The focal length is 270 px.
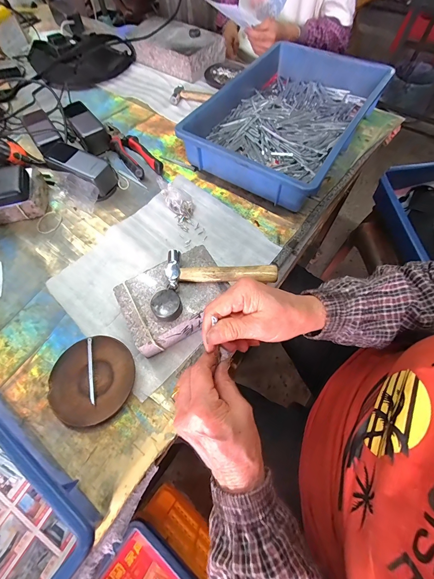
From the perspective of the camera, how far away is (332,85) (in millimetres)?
685

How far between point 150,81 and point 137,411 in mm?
829

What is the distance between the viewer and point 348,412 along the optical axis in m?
0.317

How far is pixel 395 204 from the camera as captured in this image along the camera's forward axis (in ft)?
1.962

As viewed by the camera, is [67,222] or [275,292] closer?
[275,292]

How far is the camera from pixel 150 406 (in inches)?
14.31

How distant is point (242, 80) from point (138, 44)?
37.1 centimetres

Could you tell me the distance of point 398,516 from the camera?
19.1cm

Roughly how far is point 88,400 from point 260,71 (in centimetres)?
80.5

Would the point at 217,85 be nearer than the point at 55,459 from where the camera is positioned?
No

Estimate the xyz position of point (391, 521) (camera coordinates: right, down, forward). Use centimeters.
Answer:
(12.4, 16.5, 19.1)

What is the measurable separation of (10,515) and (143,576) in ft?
1.089

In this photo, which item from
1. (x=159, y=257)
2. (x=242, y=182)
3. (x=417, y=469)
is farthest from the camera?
(x=242, y=182)

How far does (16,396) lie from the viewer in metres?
0.375

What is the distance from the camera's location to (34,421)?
361 millimetres

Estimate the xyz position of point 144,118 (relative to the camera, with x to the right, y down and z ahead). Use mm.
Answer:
(-178, -421, 658)

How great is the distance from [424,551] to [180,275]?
32.9 cm

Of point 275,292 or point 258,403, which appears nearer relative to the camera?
point 275,292

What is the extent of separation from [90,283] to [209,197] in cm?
27.5

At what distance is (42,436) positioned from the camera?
0.353 meters

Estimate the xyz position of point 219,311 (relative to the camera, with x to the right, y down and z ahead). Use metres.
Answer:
(0.002, 0.022, 0.262)

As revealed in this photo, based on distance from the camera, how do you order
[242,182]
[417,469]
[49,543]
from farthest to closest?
[242,182], [49,543], [417,469]

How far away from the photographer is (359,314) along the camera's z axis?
0.277 m
